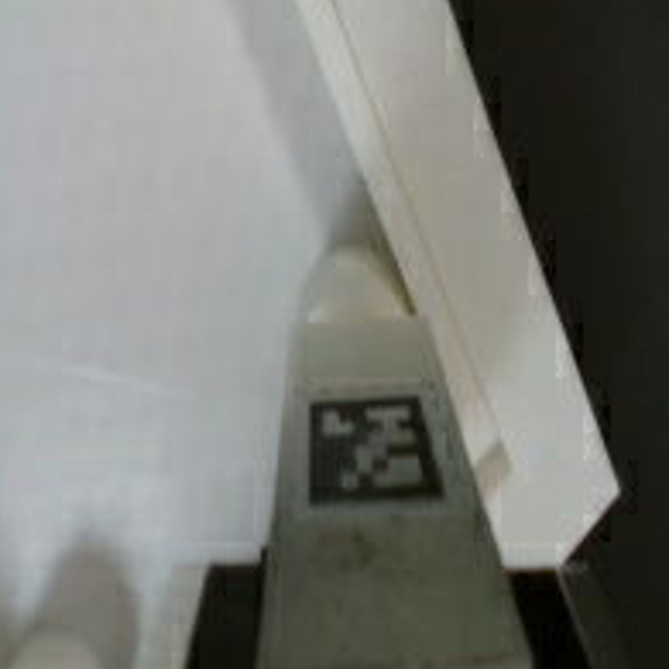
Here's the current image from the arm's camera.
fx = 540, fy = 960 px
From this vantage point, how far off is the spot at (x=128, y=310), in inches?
6.0 in
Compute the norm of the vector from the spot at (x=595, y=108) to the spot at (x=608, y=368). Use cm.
4.3 cm
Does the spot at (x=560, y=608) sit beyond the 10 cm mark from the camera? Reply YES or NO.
NO
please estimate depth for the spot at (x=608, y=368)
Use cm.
15.9 cm
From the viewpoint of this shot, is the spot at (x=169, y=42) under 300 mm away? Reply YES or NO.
YES
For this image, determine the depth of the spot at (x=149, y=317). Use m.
0.153 m
